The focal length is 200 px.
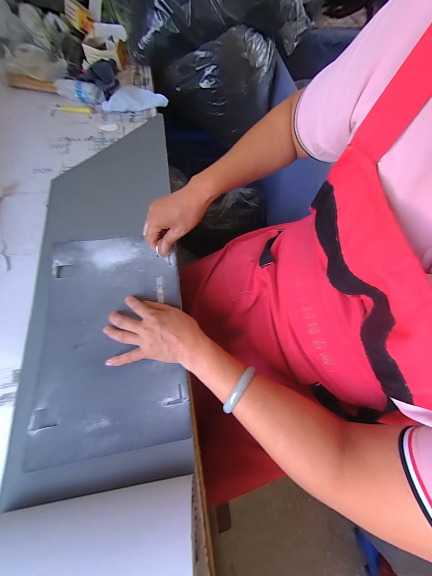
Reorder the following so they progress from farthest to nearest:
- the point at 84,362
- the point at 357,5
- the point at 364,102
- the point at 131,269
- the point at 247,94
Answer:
the point at 357,5 → the point at 247,94 → the point at 131,269 → the point at 84,362 → the point at 364,102

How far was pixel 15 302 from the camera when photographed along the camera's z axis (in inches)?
14.04

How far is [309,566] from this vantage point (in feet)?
2.49

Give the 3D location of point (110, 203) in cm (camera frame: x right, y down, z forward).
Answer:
(-30.1, -24.2, 55.9)

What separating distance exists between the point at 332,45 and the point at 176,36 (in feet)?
2.49

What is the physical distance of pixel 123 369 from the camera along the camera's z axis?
1.021 feet

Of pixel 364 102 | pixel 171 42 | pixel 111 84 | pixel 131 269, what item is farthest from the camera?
pixel 171 42

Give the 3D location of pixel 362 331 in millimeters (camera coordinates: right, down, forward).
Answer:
(160, 47, 213)

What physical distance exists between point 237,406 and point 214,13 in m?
0.89

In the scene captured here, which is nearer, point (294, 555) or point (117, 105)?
point (117, 105)

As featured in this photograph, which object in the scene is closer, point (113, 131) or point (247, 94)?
point (113, 131)

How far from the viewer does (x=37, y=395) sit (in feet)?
0.96

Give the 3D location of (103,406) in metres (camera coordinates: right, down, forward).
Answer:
(-0.169, 0.178, 0.294)

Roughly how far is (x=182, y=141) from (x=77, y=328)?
809mm

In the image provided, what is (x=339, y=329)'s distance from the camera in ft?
0.82

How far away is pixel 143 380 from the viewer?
1.012 feet

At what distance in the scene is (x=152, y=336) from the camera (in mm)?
288

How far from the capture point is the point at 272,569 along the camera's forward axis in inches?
30.37

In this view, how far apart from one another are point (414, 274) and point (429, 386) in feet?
0.33

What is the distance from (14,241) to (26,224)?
4.4 cm

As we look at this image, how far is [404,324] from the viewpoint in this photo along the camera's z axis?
0.15m

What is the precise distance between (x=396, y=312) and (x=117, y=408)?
0.36m

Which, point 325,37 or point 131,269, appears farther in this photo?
point 325,37
